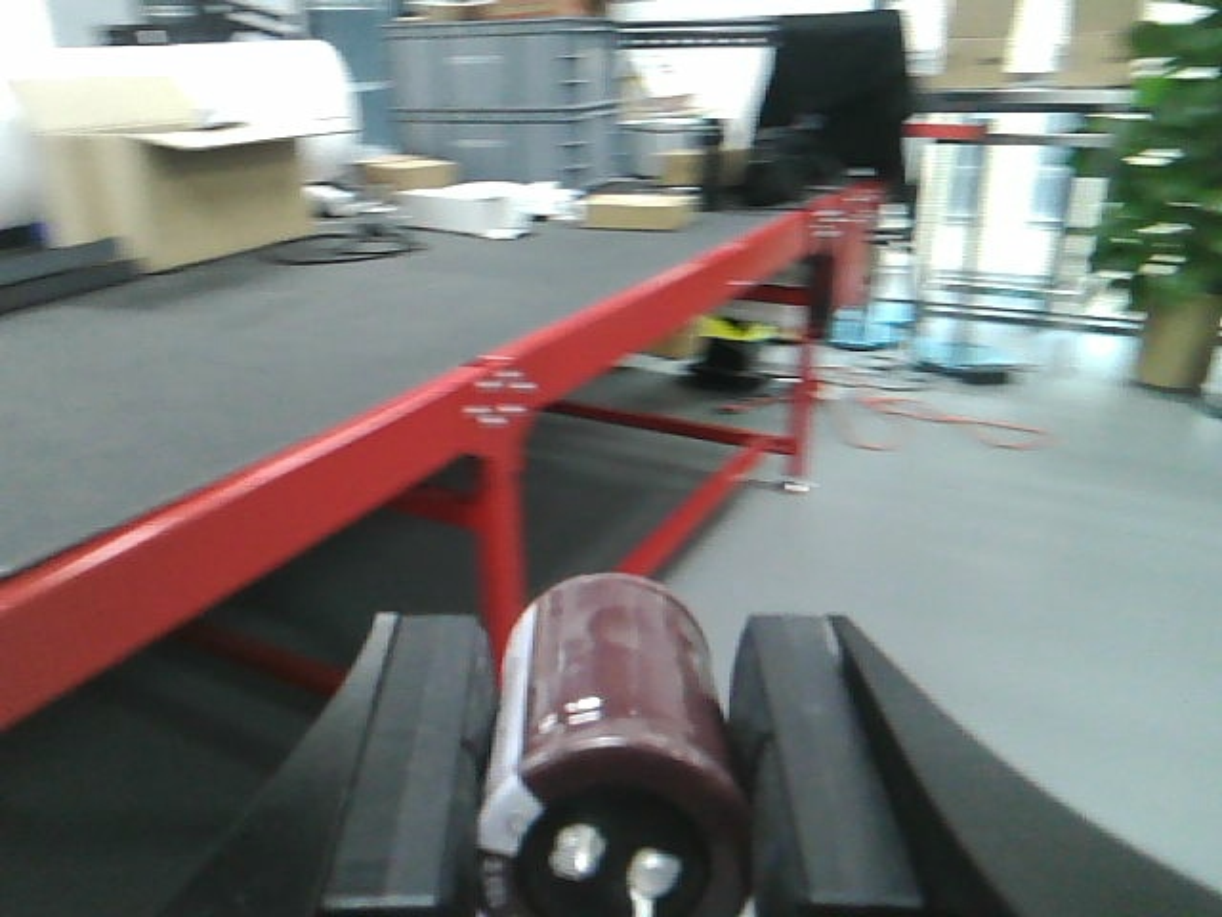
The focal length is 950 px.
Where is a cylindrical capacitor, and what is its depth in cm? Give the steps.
Location: (623, 715)
Endpoints: (493, 745), (728, 745)
Size in the image = 728 - 493 = 235 px
Real size ≈ 2.5 cm
Depth = focal length * real size / size in the image = 950 * 2.5 / 235 = 10.1 cm
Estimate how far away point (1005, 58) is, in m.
2.408
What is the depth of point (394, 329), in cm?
136.4
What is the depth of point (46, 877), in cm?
134.3
